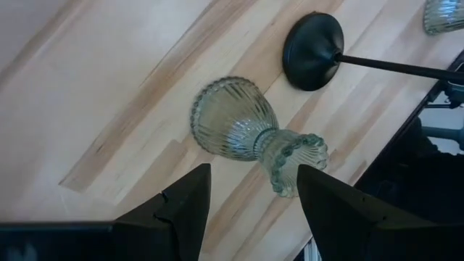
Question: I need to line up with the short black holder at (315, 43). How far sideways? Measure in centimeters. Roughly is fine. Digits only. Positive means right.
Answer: 6

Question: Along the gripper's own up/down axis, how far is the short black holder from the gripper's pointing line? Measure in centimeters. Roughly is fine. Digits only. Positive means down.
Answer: -6

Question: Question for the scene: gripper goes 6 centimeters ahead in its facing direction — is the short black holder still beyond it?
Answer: yes

